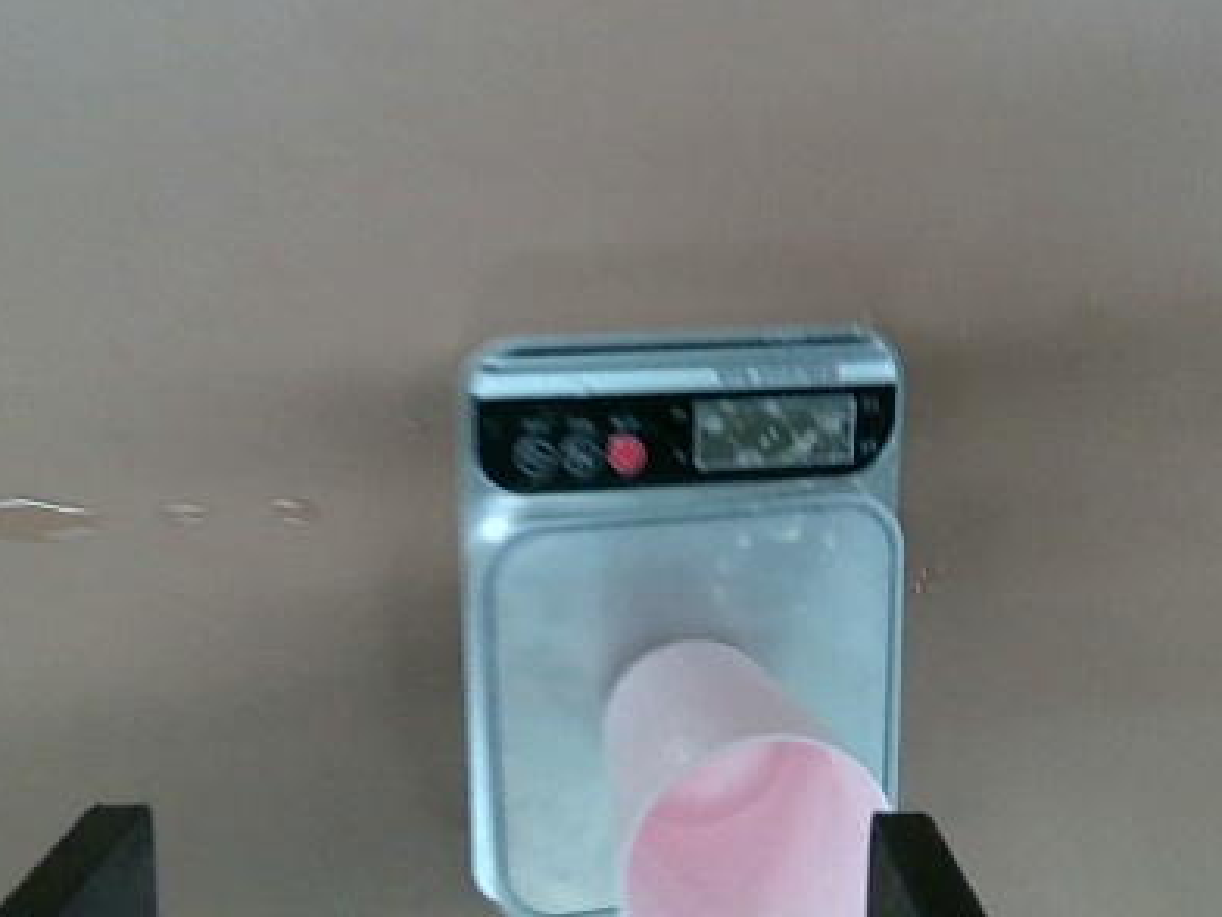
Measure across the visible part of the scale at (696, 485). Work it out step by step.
Real span ≈ 14.6 cm
Edges: (465, 634), (898, 622)
Span in the image = √((898 − 465)² + (634 − 622)²) = 433 px
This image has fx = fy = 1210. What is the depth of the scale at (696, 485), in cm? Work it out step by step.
Depth = focal length × real span ÷ span in the image = 1210 × 14.6 ÷ 433 = 40.8 cm
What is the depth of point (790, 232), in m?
0.404
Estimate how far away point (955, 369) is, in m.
0.426
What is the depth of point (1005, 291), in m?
0.423
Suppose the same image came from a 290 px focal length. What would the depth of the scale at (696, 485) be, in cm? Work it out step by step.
Depth = focal length × real span ÷ span in the image = 290 × 14.6 ÷ 433 = 9.8 cm
